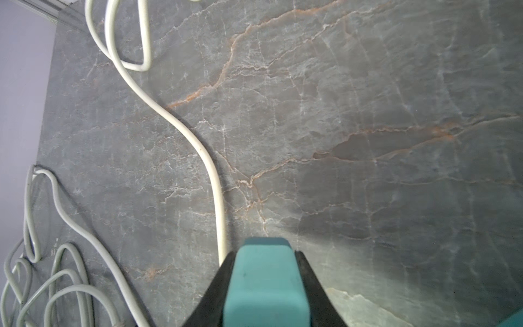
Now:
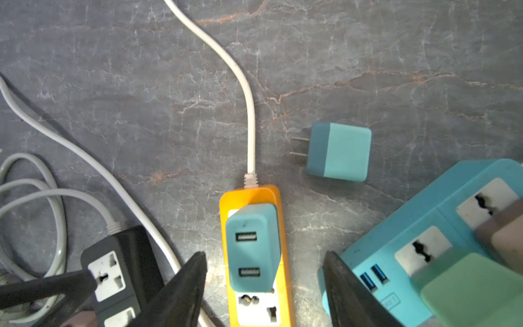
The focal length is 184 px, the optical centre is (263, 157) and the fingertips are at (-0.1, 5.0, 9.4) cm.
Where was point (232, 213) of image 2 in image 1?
out of view
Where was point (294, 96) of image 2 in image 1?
[266, 177]
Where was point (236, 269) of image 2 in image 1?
out of view
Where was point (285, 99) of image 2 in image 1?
[257, 182]
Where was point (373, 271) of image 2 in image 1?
out of view
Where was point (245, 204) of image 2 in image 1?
out of view
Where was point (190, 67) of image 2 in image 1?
[167, 153]
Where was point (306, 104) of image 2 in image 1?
[281, 187]
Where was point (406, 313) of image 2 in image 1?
out of view
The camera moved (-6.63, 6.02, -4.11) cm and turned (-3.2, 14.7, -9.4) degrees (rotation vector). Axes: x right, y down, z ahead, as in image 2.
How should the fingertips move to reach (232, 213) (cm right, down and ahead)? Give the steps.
Same point in image 1: out of view, so can't triangulate
Estimated depth ≈ 15.2 cm
Right of the camera ≈ -2.6 cm
Down from the camera ≈ 4.3 cm
Offset = (right, down, depth) − fingertips = (-2.6, 4.3, 15.2) − (-0.1, 5.0, 9.4) = (-2.5, -0.7, 5.8) cm
Is that point where the fingertips would close? no
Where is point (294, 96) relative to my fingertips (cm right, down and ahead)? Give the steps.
Same point in image 1: (266, 177)
Lens distortion: small
With the camera's turn undone = (266, 177) rotated by (3.2, -14.7, 9.4) degrees = (216, 163)
Parallax in x = 216 − 294 = -78 px
Pixels from centre = 216 − 263 = -47 px
Depth = (focal length × move right − pixels from centre × move ahead) ÷ parallax = (184 × (-6.63) − (-47) × (-4.11)) ÷ (-78) = (-1219.92 − 193.17) ÷ (-78) = -1413.09 ÷ (-78) = 18.1 cm
Right of the camera ≈ 3.0 cm
Down from the camera ≈ -5.6 cm
Offset = (right, down, depth) − fingertips = (3.0, -5.6, 18.1) − (-0.1, 5.0, 9.4) = (3.1, -10.6, 8.7) cm
Is that point where the fingertips would close? no
